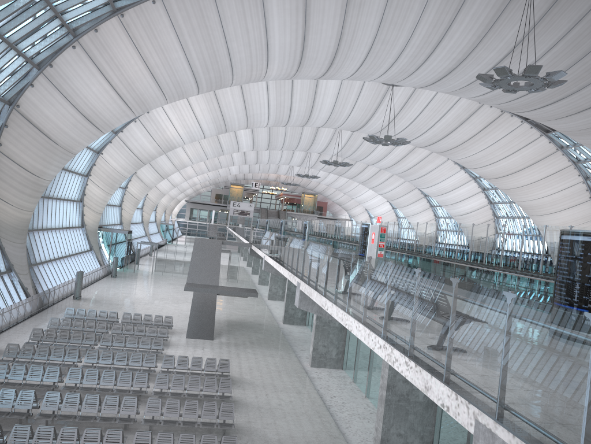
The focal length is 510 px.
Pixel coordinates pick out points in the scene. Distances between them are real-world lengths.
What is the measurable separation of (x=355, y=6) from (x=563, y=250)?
20.7 m

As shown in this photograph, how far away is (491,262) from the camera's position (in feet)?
52.8

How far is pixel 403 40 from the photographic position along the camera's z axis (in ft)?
93.6

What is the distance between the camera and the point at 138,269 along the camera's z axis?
177 ft

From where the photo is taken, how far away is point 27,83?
2422 centimetres

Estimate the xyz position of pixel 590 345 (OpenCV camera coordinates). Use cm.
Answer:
(189, 79, 328)

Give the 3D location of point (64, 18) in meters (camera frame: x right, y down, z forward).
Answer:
(-9.80, -8.62, 21.76)

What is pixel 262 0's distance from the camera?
81.9ft

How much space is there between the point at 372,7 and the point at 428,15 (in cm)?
313

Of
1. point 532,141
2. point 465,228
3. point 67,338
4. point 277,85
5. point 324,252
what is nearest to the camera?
point 324,252

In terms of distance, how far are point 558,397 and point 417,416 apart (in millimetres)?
11778

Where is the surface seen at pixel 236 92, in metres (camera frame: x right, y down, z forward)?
(-4.94, -10.88, 43.19)

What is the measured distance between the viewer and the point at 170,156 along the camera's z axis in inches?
2462

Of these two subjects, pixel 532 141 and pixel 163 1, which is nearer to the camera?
pixel 163 1

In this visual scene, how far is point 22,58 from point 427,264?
1919 centimetres

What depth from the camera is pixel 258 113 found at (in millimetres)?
46569

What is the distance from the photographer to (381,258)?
18.7 metres

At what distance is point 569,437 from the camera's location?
3.36 metres

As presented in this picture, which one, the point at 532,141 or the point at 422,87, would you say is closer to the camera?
the point at 422,87

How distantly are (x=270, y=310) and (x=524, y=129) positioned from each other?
2813 centimetres

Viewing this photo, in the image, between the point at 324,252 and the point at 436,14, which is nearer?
the point at 324,252

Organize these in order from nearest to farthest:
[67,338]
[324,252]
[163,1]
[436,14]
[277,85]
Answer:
[324,252], [67,338], [163,1], [436,14], [277,85]

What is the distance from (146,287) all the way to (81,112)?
19.1 meters
